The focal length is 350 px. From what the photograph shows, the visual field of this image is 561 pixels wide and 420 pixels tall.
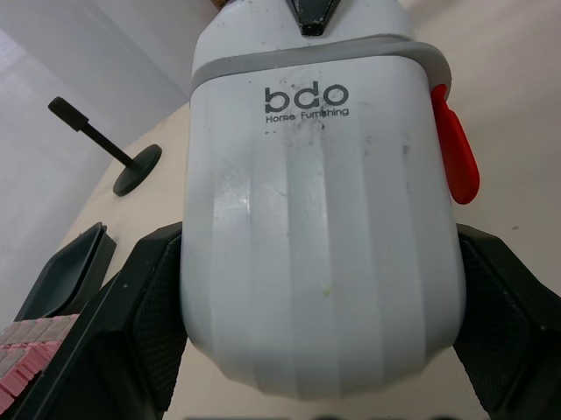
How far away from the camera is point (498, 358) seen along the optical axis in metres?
0.066

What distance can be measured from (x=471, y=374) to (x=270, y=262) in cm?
5.2

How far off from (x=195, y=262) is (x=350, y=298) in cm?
3.2

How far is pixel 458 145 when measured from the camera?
91 millimetres

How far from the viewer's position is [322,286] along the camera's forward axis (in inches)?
2.52

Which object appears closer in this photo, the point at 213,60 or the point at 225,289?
the point at 225,289

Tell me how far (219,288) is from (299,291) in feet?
0.052

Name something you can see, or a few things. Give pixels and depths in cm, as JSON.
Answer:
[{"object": "red latch", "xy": [456, 157], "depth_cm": 9.2}]

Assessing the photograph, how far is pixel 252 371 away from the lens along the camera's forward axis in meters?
0.066

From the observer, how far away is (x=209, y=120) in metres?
0.083

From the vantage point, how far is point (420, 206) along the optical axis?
0.224 ft

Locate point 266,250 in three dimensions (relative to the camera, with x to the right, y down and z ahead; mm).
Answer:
(-3, 8, 67)

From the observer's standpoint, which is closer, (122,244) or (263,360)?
(263,360)

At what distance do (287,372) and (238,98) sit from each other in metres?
0.061

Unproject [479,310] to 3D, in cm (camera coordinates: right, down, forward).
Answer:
(4.1, 2.1, 7.1)

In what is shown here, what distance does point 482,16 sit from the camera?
0.822ft

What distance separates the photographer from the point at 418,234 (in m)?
0.066
